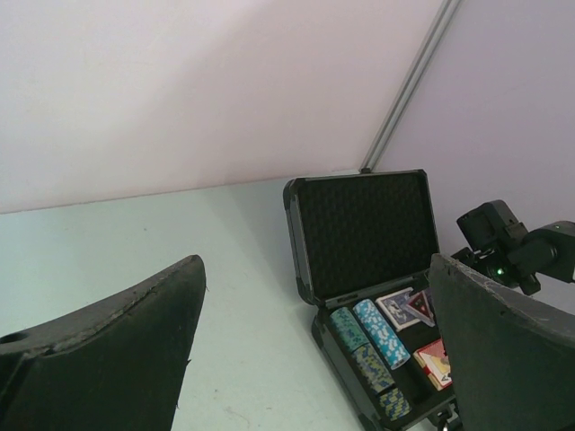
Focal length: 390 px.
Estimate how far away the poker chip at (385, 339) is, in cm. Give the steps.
Physical span ≈ 11.5 cm
Edges: (360, 302), (402, 364)
Span in pixels = √((402 - 360)² + (364 - 302)²) = 75 px
Depth = focal length · physical span / span in pixels = 390 · 11.5 / 75 = 59.8 cm
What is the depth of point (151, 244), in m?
0.663
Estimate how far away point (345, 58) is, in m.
0.791
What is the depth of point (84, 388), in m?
0.074
